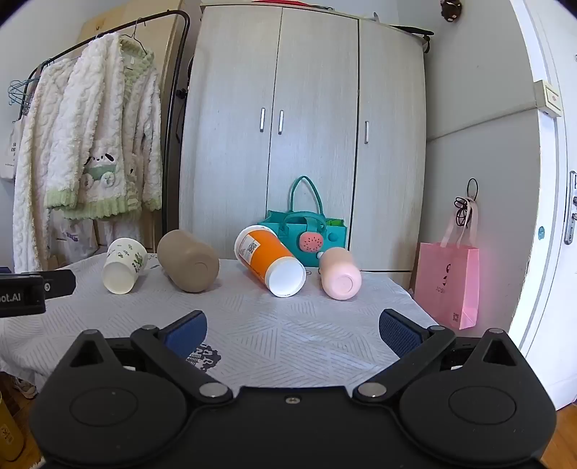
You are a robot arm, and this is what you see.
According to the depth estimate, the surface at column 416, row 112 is 1012 millimeters from the camera.
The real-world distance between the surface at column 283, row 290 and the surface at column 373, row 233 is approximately 832 millimeters.
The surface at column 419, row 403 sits 48 millimeters from the camera.
